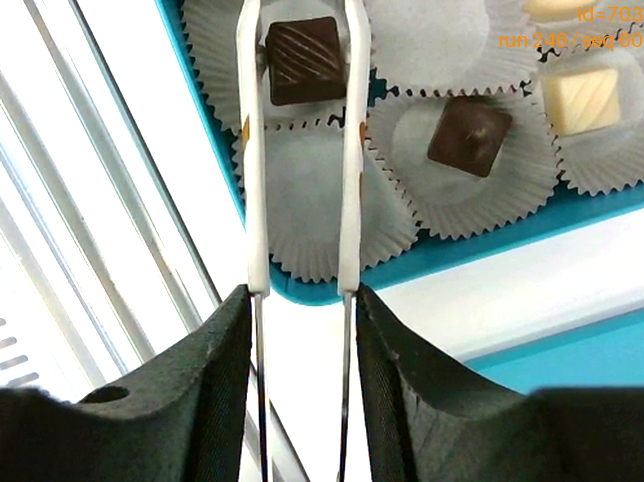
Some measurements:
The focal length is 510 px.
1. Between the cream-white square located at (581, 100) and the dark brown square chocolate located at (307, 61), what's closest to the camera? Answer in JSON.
{"value": "dark brown square chocolate"}
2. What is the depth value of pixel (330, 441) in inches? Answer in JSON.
{"value_in": 10.8}
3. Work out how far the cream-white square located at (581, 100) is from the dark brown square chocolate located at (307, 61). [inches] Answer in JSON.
{"value_in": 4.6}
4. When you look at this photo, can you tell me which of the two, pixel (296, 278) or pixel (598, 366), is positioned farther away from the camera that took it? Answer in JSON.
{"value": "pixel (598, 366)"}
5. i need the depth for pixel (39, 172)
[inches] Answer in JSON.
{"value_in": 8.9}
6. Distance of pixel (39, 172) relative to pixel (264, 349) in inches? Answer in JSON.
{"value_in": 5.3}
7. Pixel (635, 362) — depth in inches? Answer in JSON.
{"value_in": 10.2}
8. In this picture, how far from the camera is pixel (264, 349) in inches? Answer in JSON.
{"value_in": 9.9}
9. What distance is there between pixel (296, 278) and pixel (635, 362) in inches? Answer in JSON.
{"value_in": 7.2}
